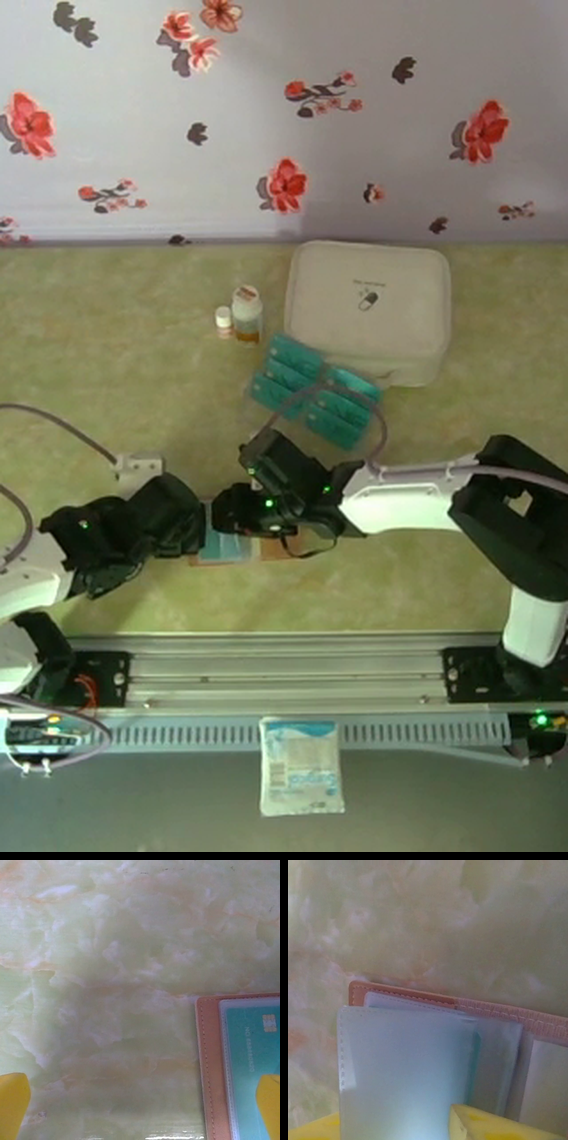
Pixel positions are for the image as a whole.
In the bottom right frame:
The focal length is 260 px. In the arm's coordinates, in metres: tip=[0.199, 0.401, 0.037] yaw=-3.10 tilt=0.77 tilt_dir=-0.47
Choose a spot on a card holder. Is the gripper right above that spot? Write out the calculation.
Card holder: at (556, 1024)
Spot straight below the gripper: (406, 1117)
Gap right in the image ≈ 0.043 m
Gap up in the image ≈ 0.034 m
Image right, in the arm's axes = (cos(yaw), sin(yaw)) = (cos(-3.10), sin(-3.10)) = (-0.999, -0.042)
Image up, in the arm's axes = (-sin(yaw), cos(yaw)) = (0.042, -0.999)
Move = gap right · image right + gap up · image up = 0.043 · (-0.999, -0.042) + 0.034 · (0.042, -0.999) = (-0.042, -0.036) m
Goal = tip + move = (0.199, 0.401) + (-0.042, -0.036) = (0.157, 0.365) m
Length of the move = √((-0.042)² + (-0.036)²) = 0.055 m
Lined up (within 0.02 m)? 0.055 ≥ 0.02, so no
